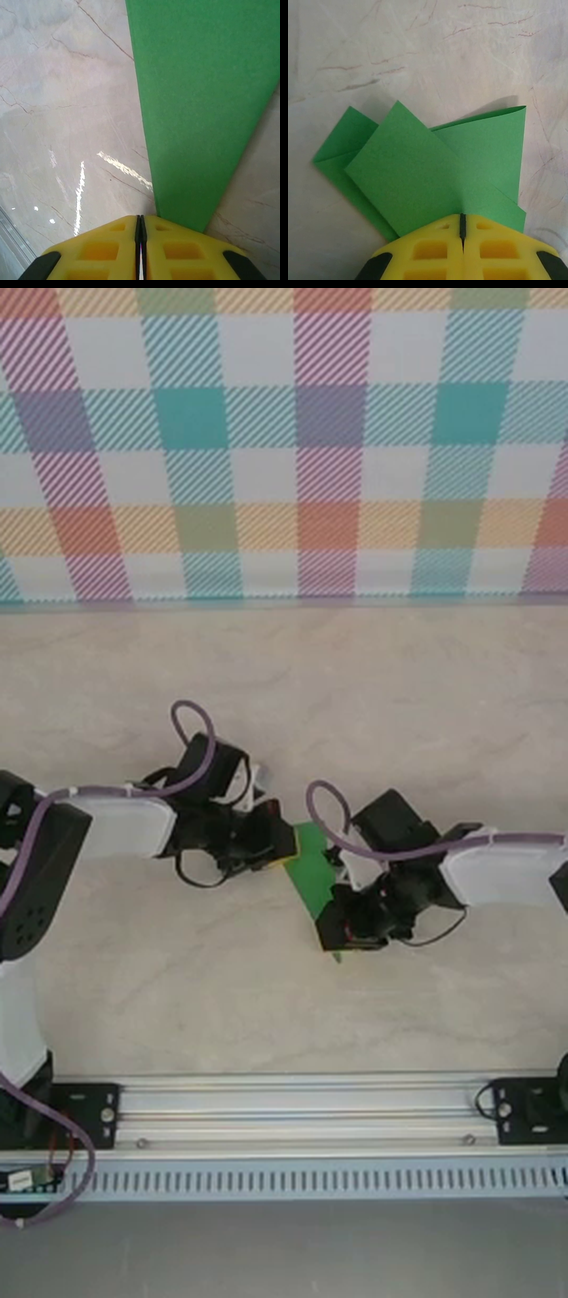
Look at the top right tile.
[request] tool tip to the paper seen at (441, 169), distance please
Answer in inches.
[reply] The fingertips are 1.3 inches from the paper seen at (441, 169).
